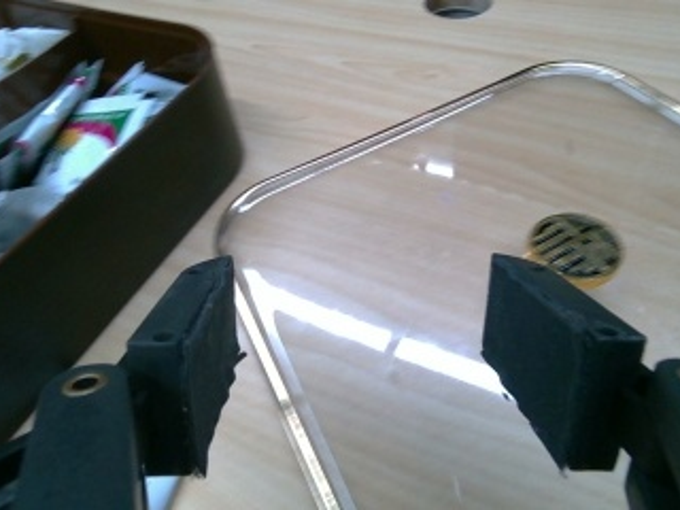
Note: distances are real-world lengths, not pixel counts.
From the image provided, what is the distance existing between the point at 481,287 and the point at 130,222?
15.5 cm

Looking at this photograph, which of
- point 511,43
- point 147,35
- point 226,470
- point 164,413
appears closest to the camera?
point 164,413

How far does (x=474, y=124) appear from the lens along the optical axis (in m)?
0.27

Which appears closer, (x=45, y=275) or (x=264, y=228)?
(x=45, y=275)

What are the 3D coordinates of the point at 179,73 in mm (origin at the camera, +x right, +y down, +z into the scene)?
(-93, -105, 262)

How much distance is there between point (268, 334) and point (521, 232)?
12.5 centimetres

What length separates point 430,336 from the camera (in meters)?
0.19

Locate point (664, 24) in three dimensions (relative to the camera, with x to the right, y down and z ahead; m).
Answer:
(0.211, -0.150, 0.307)

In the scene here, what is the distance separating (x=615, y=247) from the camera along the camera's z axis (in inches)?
6.90

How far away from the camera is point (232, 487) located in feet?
0.53

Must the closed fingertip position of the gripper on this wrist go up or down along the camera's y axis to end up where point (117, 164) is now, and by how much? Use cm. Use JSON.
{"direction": "up", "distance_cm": 4.3}

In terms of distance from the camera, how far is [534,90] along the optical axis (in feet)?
0.92

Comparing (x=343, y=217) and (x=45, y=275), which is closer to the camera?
(x=45, y=275)

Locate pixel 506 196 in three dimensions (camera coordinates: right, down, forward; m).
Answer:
(0.082, -0.029, 0.232)

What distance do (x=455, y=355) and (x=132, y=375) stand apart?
0.467ft

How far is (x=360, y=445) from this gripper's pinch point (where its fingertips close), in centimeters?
8.4

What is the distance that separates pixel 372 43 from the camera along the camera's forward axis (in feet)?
1.08

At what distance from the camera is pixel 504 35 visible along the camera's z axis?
0.32m

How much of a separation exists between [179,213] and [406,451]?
0.15 m

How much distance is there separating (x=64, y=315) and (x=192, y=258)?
6.3 cm

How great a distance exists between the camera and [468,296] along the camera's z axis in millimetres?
201

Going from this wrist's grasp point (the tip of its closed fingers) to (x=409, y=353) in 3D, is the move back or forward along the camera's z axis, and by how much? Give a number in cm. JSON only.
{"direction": "forward", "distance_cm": 7.5}

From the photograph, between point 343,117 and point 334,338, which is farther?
point 343,117

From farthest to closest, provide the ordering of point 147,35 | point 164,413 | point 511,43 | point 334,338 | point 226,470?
point 511,43
point 147,35
point 334,338
point 226,470
point 164,413

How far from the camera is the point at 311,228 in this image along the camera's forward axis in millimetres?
231

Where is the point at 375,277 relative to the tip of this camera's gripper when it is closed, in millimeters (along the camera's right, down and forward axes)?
(11, 4, 98)

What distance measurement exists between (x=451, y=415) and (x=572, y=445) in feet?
0.34
